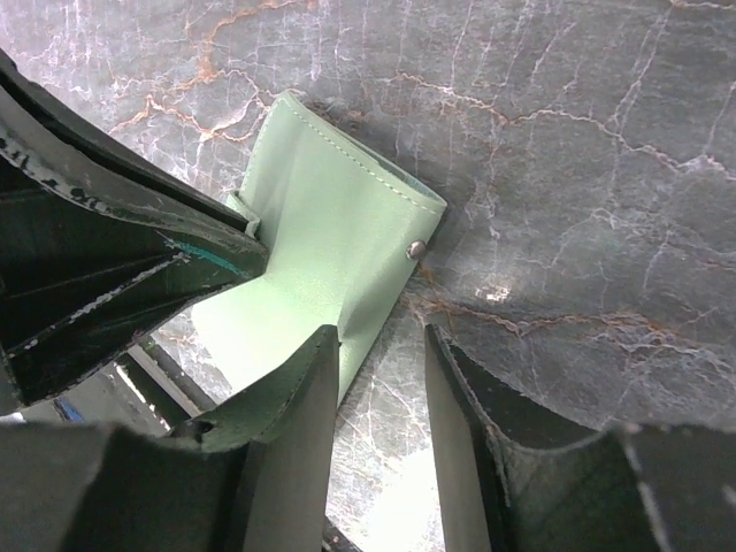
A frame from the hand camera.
estimated depth of the spot at (x=570, y=408) - 5.1 inches
estimated depth of the spot at (x=275, y=470) - 2.5 inches
est. distance the spot at (x=315, y=211) to the spot at (x=263, y=227) - 1.0 inches
